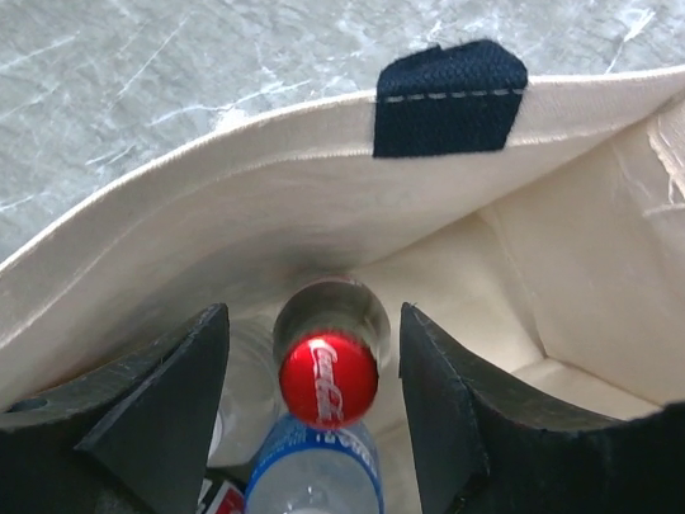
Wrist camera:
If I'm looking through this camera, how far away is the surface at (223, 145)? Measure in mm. I'd say 129 millimeters.
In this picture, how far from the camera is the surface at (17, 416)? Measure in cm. It's 6.6 centimeters away.
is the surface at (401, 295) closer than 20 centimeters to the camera No
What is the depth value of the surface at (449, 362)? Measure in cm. Roughly 9.7 centimeters.
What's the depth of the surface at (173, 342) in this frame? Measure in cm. 10.9 centimeters or so.
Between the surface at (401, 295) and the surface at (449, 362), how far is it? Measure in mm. About 281 millimeters, straight-line.
